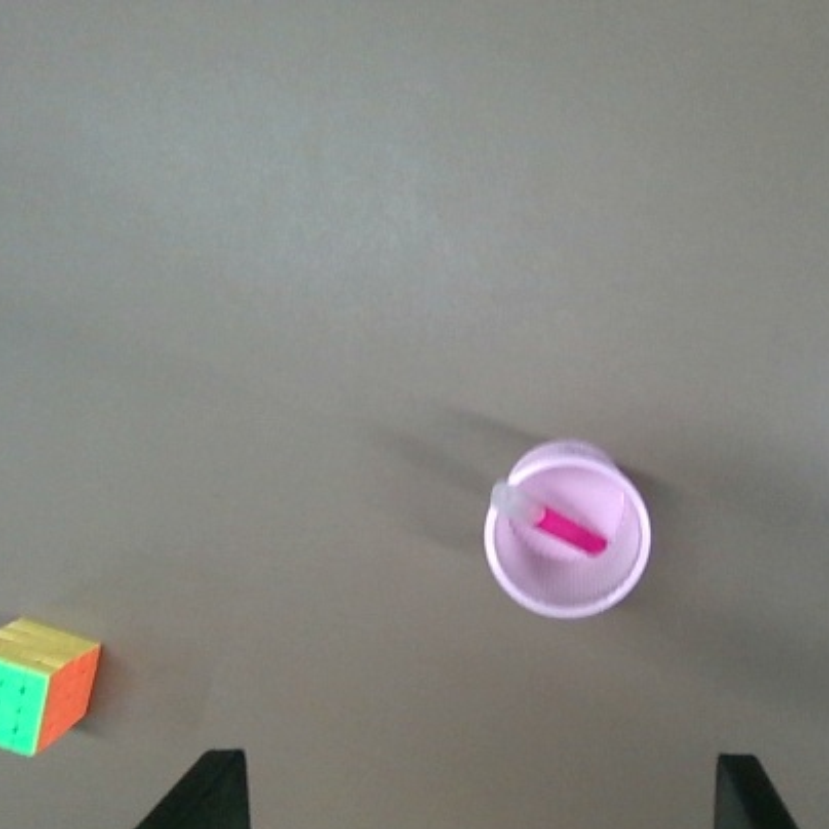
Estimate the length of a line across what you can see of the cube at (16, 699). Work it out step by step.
Actual size ≈ 8.2 cm
Edges: (2, 748), (40, 625)
Apparent size = √((40 − 2)² + (748 − 625)²) = 129 px
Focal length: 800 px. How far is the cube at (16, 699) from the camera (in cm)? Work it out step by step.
Distance = focal length × actual size / apparent size = 800 × 8.2 / 129 = 50.9 cm
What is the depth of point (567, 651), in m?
0.545
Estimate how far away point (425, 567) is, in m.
0.537
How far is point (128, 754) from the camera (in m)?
0.572
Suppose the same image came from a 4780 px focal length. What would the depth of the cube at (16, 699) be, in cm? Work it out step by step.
Distance = focal length × actual size / apparent size = 4780 × 8.2 / 129 = 303.8 cm
